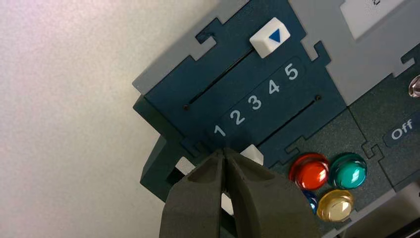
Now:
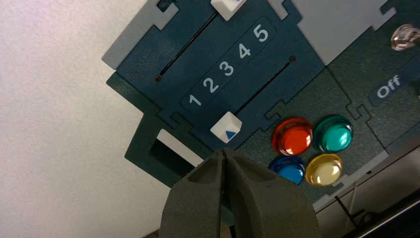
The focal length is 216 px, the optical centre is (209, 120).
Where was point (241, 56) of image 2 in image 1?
[270, 92]
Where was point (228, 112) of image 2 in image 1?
[251, 145]
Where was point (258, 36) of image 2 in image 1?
[288, 75]
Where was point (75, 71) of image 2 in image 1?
[88, 85]
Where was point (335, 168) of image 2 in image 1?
[345, 204]
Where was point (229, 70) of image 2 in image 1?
[257, 104]
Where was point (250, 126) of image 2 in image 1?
[270, 159]
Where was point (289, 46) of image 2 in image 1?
[316, 85]
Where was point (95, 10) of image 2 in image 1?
[118, 27]
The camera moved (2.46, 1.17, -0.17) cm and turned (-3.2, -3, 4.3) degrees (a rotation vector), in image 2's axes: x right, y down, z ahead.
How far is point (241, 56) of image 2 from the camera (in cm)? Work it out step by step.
In image 1: (270, 92)
Lens distortion: small
Without the rotation = (270, 92) rotated by (3.2, 3, -4.3) degrees = (280, 74)
Shift in x = 280 - 241 = 39 px
Pixels from centre = 280 - 209 = 71 px
Depth = (focal length * move right - pixels from centre * move ahead) / shift = (216 * 2.46 - 71 * (-0.17)) / 39 = (531.36 - (-12.07)) / 39 = 543.43 / 39 = 13.9 cm
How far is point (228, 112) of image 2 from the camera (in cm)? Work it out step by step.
In image 1: (251, 145)
Lens distortion: small
Without the rotation = (251, 145) rotated by (3.2, 3, -4.3) degrees = (264, 129)
Shift in x = 264 - 228 = 36 px
Pixels from centre = 264 - 209 = 55 px
Depth = (focal length * move right - pixels from centre * move ahead) / shift = (216 * 2.46 - 55 * (-0.17)) / 36 = (531.36 - (-9.35)) / 36 = 540.71 / 36 = 15.0 cm
